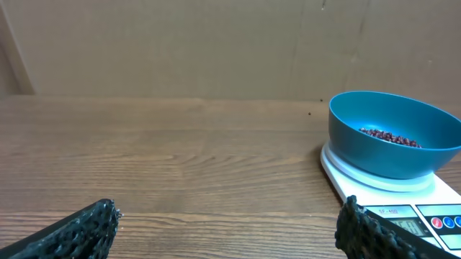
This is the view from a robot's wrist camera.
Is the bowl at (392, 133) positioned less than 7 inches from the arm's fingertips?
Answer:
no
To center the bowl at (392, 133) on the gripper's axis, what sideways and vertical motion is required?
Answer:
The in-plane displacement from the gripper axis to the bowl at (392, 133) amounts to 10.6 inches right and 4.1 inches down.
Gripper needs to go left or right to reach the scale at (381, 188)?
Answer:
That's right.
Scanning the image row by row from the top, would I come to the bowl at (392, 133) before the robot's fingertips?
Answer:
Yes.
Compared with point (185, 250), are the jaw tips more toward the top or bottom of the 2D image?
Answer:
The jaw tips are nearer the top of the 2D image than point (185, 250).
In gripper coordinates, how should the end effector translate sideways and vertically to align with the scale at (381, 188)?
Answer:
It's 7.7 inches right and 5.1 inches down in the gripper's frame.
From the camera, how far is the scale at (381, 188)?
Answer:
About 11.9 inches.
